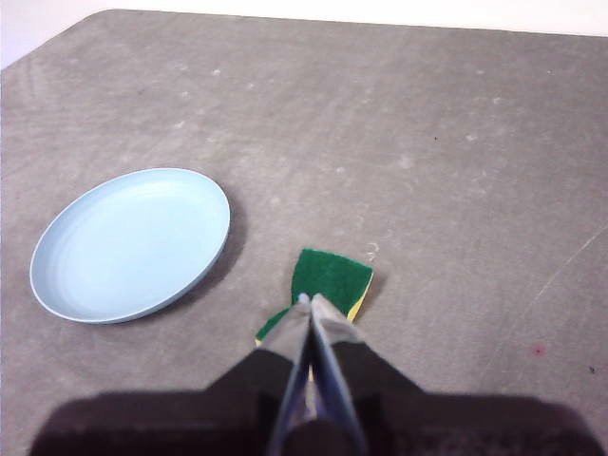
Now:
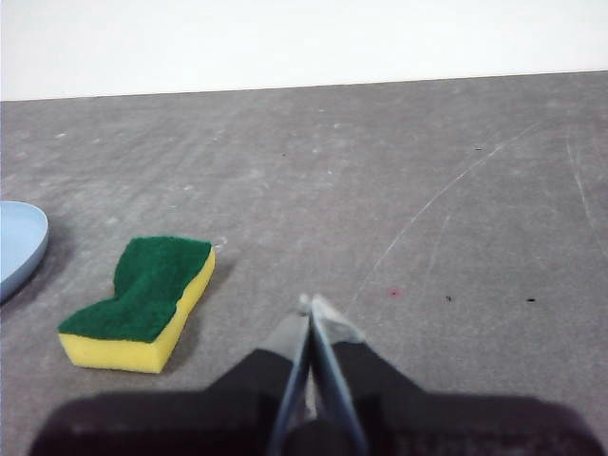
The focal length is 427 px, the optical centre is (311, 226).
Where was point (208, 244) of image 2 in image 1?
[369, 268]
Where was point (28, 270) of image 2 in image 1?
[218, 254]
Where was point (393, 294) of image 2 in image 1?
[538, 351]
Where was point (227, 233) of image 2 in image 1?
[379, 238]
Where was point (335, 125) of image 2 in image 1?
[495, 100]
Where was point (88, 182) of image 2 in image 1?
[249, 145]
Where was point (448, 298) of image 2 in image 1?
[592, 370]
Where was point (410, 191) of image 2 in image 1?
[572, 220]
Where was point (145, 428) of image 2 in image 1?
on the gripper
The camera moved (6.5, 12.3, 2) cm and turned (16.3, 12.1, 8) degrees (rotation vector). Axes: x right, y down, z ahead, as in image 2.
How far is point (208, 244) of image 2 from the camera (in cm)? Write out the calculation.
In image 1: (369, 268)
Lens distortion: small
With the camera's turn undone = (369, 268) rotated by (-16.3, -12.1, -8) degrees = (293, 394)
Shift in y = 394 - 244 = 150 px
Pixels from centre = 394 - 226 = 168 px
Depth = (focal length * move down - pixels from centre * move ahead) / shift = (427 * 12.3 - 168 * 2) / 150 = (5252.1 - 336) / 150 = 4916.1 / 150 = 32.8 cm
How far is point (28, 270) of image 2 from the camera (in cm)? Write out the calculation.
In image 1: (218, 254)
Lens distortion: small
With the camera's turn undone = (218, 254) rotated by (-16.3, -12.1, -8) degrees = (122, 411)
Shift in y = 411 - 270 = 141 px
Pixels from centre = 411 - 226 = 185 px
Depth = (focal length * move down - pixels from centre * move ahead) / shift = (427 * 12.3 - 185 * 2) / 141 = (5252.1 - 370) / 141 = 4882.1 / 141 = 34.6 cm
